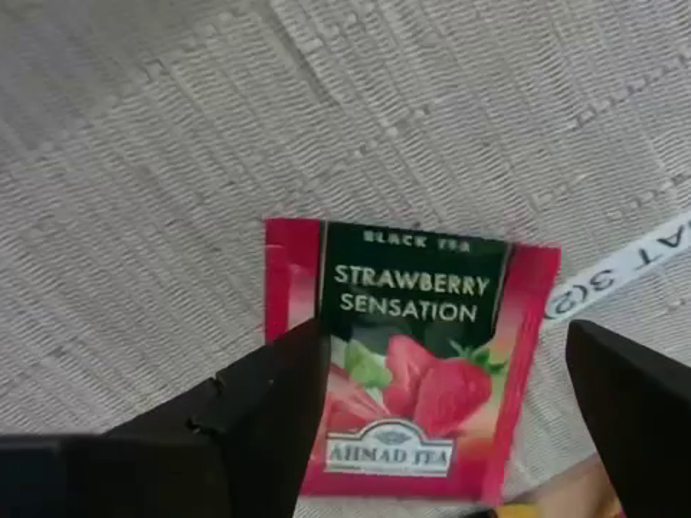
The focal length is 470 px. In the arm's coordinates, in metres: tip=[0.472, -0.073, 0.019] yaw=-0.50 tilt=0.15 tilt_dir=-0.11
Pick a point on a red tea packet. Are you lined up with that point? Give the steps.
Red tea packet: pixel (411, 359)
Going straight down, the gripper lands at: (451, 331)
Offset right in the image ≈ -0.010 m
Offset up in the image ≈ -0.008 m
Image right, in the arm's axes = (cos(yaw), sin(yaw)) = (cos(-0.50), sin(-0.50)) = (0.878, -0.479)
Image up, in the arm's axes = (-sin(yaw), cos(yaw)) = (0.479, 0.878)
Move = offset right * image right + offset up * image up = -0.010 * (0.878, -0.479) + (-0.008) * (0.479, 0.878) = (-0.013, -0.002) m
Target = tip + move = (0.472, -0.073) + (-0.013, -0.002) = (0.459, -0.075) m
Distance to move = sqrt((-0.013)^2 + (-0.002)^2) = 0.013 m
Lined up (within 0.02 m)? 0.013 < 0.02, so yes
